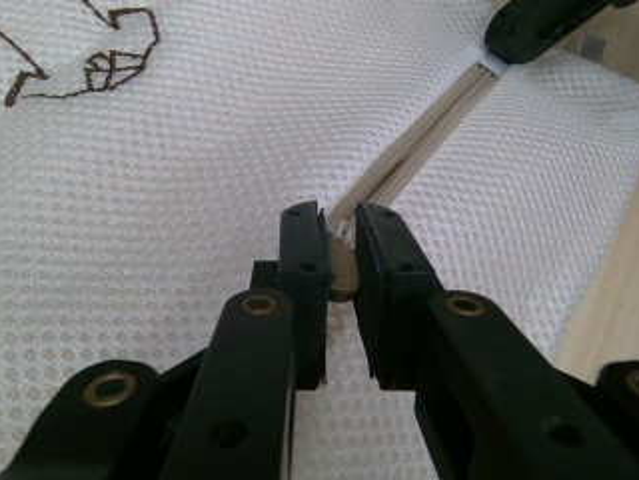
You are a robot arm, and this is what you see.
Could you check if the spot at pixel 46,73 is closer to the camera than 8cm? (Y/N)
N
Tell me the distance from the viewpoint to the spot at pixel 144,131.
15.0cm
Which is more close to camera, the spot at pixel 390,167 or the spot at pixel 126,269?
the spot at pixel 126,269
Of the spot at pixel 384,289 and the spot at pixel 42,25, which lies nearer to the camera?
the spot at pixel 384,289
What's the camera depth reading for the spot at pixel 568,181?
18.6cm
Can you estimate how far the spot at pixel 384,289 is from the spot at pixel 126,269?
9.1cm
